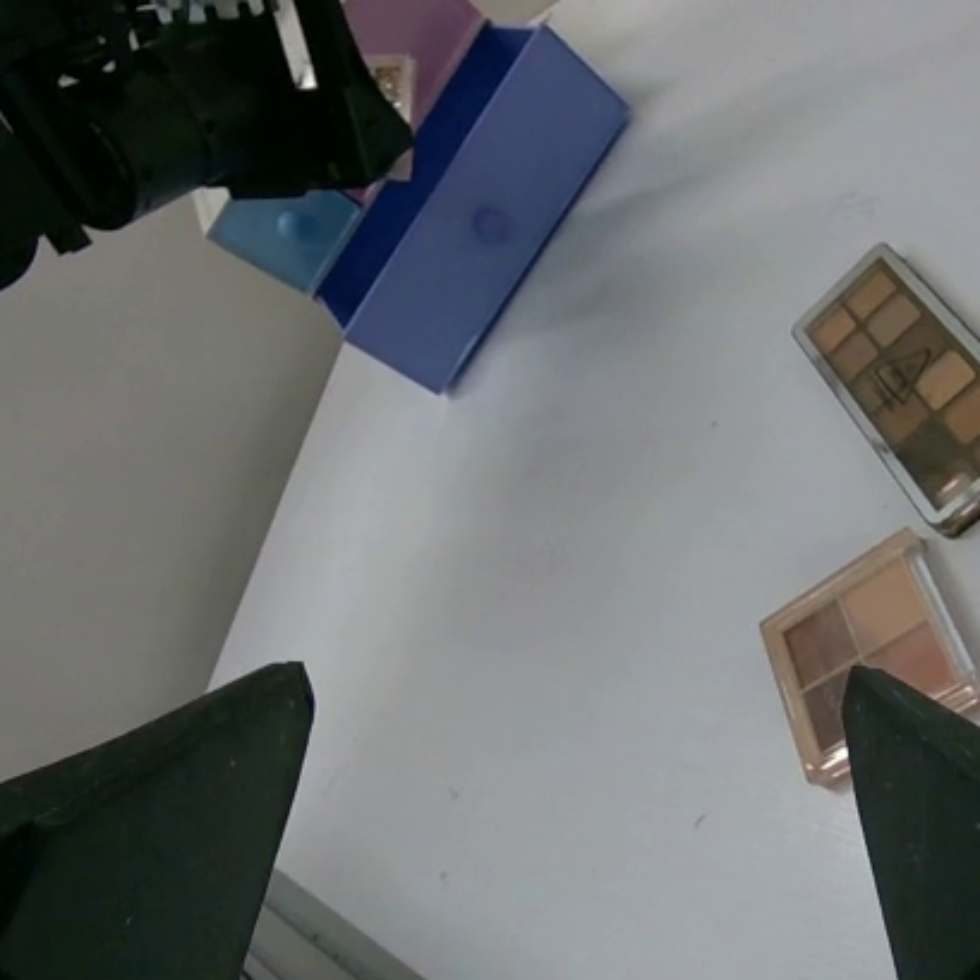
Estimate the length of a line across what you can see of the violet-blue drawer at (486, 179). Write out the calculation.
Physical size: about 21.9 cm
Edges: (372, 354), (570, 51)
Size in the image = sqrt((570 - 372)^2 + (354 - 51)^2) = 362 px
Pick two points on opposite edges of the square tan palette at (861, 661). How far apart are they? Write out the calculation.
Physical size: about 6.5 cm
Edges: (785, 702), (948, 615)
Size in the image = sqrt((948 - 785)^2 + (702 - 615)^2) = 185 px
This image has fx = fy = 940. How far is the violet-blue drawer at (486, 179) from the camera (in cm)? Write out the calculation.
Distance = focal length * physical size / size in the image = 940 * 21.9 / 362 = 56.9 cm
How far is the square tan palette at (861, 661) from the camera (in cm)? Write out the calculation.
Distance = focal length * physical size / size in the image = 940 * 6.5 / 185 = 33.0 cm
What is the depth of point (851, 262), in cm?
40.4
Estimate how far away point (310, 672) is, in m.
0.644
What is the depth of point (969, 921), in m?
0.095
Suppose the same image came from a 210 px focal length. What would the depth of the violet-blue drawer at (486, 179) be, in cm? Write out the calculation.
Distance = focal length * physical size / size in the image = 210 * 21.9 / 362 = 12.7 cm
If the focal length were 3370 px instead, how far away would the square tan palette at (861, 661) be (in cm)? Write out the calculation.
Distance = focal length * physical size / size in the image = 3370 * 6.5 / 185 = 118.4 cm
